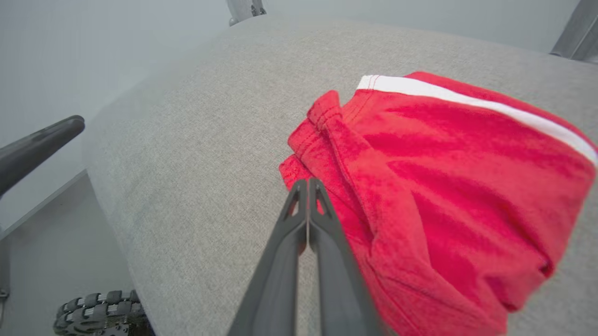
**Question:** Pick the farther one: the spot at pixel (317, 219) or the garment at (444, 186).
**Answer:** The garment at (444, 186)

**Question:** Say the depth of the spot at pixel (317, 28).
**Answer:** 39.1 centimetres

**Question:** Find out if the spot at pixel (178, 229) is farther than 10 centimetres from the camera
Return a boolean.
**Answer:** True

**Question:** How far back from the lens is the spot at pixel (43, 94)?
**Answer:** 60.5 centimetres

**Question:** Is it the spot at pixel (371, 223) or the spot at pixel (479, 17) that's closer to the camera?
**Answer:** The spot at pixel (371, 223)

